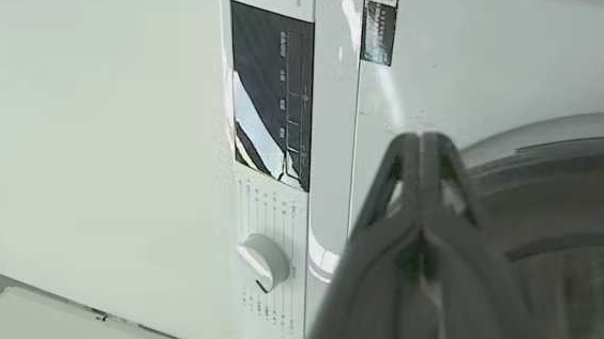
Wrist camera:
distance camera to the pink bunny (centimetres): Not in frame
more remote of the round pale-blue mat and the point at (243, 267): No round pale-blue mat in view
